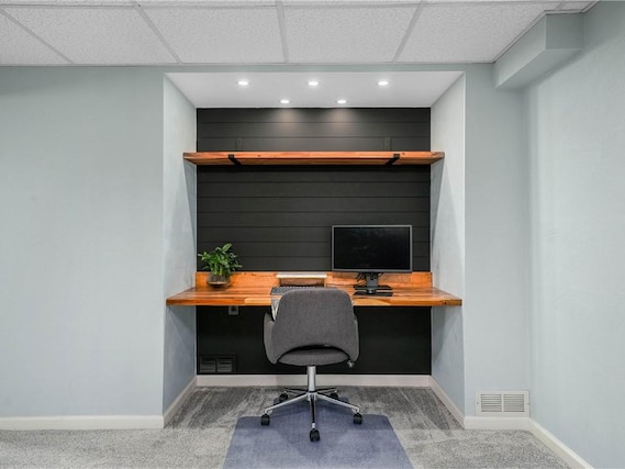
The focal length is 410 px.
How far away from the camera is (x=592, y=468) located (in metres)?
2.08

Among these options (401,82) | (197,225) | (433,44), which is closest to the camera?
(433,44)

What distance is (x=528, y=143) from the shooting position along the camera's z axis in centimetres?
266

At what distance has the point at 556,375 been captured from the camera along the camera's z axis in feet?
7.81

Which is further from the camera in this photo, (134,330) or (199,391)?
(199,391)

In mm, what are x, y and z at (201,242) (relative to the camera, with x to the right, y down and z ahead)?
(-942, 65, 3455)

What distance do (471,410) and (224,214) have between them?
7.72 ft

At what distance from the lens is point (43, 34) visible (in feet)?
7.47

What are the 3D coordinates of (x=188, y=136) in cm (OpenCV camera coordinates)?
(-99, -78, 324)

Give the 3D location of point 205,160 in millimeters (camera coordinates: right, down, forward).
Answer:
(-828, -571, 3160)

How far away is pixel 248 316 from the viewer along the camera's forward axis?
3.46 meters

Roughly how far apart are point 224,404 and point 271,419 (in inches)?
17.7

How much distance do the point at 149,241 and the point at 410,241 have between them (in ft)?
6.21

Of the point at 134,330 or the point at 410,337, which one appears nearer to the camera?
the point at 134,330

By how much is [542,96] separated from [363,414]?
2381 millimetres

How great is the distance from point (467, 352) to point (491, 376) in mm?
221

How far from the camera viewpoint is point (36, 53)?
2.52 meters

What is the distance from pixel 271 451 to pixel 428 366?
1628 millimetres

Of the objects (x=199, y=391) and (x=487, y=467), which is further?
(x=199, y=391)

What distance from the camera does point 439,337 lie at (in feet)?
10.5

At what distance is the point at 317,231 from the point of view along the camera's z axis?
3.46 metres

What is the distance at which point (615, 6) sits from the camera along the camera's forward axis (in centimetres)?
193

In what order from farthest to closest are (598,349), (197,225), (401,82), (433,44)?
1. (197,225)
2. (401,82)
3. (433,44)
4. (598,349)
